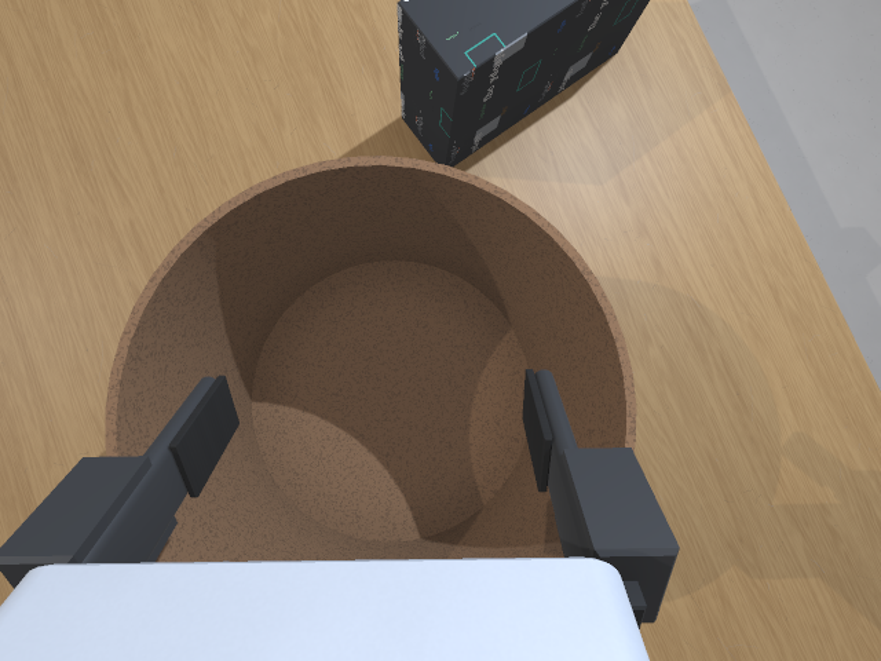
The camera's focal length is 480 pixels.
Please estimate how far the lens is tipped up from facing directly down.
7 degrees
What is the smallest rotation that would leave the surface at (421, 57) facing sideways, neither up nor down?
0 degrees
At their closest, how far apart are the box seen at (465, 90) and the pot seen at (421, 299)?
74 millimetres
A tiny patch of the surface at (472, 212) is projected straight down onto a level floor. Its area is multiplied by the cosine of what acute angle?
90 degrees
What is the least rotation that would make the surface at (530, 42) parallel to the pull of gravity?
0 degrees
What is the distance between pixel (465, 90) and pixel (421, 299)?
154 millimetres
